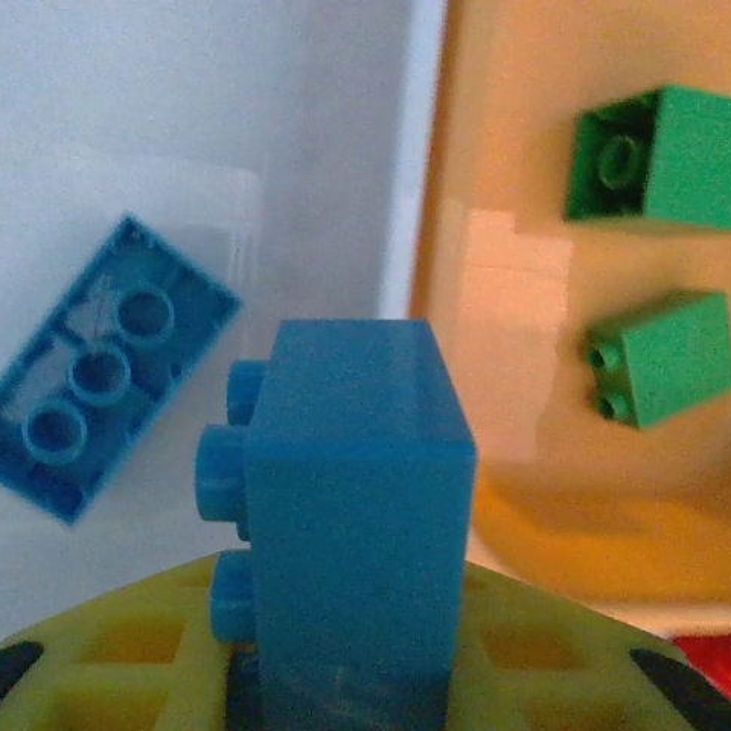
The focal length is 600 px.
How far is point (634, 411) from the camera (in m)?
0.173
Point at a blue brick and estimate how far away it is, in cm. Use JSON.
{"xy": [121, 341], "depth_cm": 13.2}
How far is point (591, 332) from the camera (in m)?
0.179
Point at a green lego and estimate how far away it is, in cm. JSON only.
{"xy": [672, 159], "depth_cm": 14.4}
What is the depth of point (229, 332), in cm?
15.4
